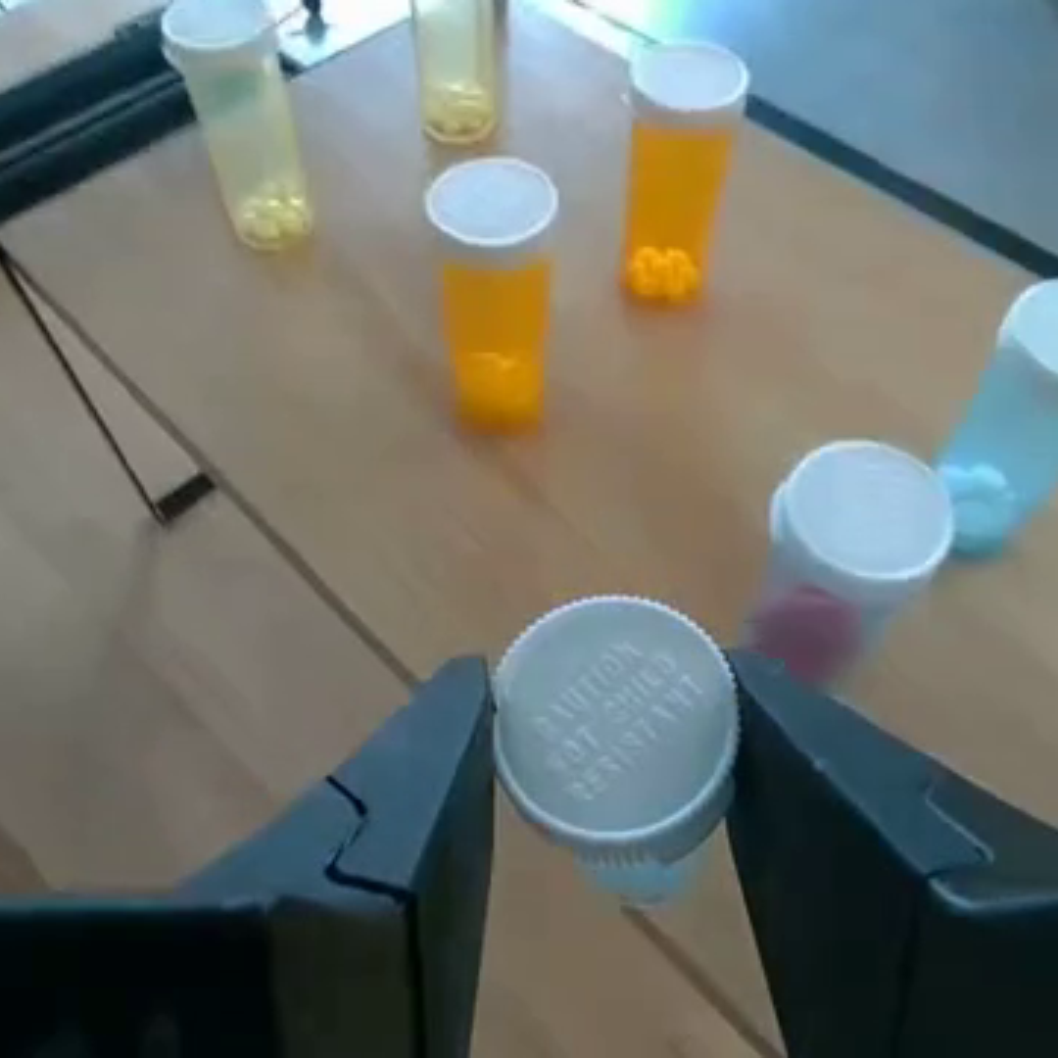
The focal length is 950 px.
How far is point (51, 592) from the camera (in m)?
0.375
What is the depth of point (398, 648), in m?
0.202
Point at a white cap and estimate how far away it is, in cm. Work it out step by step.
Position in the image: (615, 689)
Edge pixels: (615, 598), (615, 862)
Apparent size = 862 - 598 = 264 px
Physical size ≈ 2.6 cm
Depth = focal length × physical size / apparent size = 950 × 2.6 / 264 = 9.4 cm
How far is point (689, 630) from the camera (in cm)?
9.9
